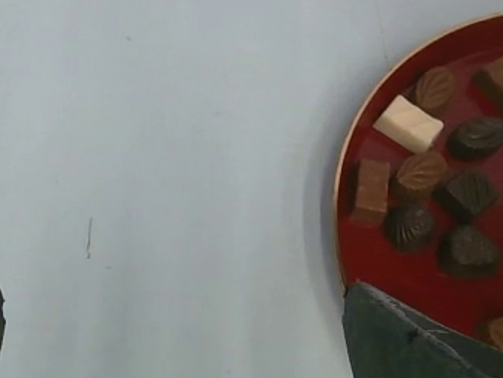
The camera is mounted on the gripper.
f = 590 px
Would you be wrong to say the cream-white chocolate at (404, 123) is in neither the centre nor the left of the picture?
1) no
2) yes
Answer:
1)
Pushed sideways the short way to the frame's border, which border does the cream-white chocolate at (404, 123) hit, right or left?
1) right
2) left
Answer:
1)
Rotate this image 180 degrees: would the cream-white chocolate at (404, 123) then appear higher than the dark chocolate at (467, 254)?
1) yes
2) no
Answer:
2)
